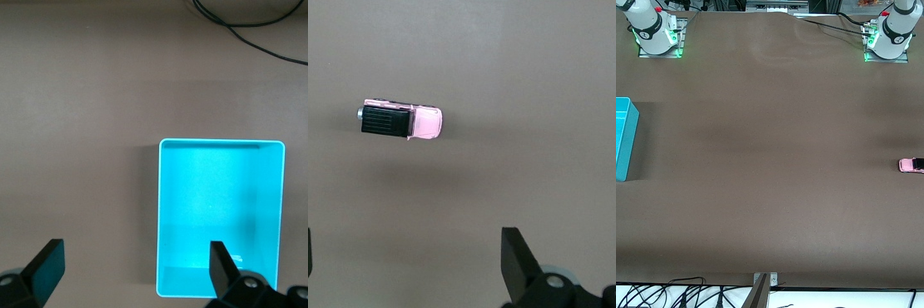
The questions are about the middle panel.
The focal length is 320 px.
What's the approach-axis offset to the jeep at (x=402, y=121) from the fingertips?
The forward distance from the fingertips along the tool axis to the jeep at (x=402, y=121) is 12.8 inches.
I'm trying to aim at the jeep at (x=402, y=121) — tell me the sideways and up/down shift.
Lining the jaws up with the jeep at (x=402, y=121) requires a translation of 1.1 inches left and 0.7 inches up.
